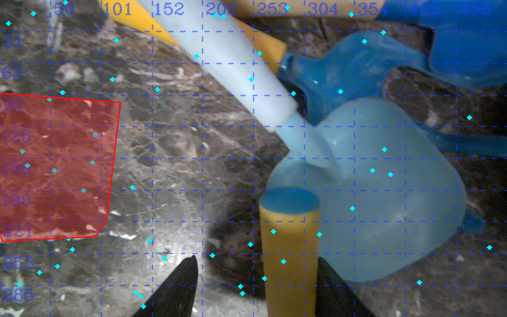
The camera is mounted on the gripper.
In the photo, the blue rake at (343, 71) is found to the right of the gripper.
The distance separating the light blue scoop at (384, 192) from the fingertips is 3in.
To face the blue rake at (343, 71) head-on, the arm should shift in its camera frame up.
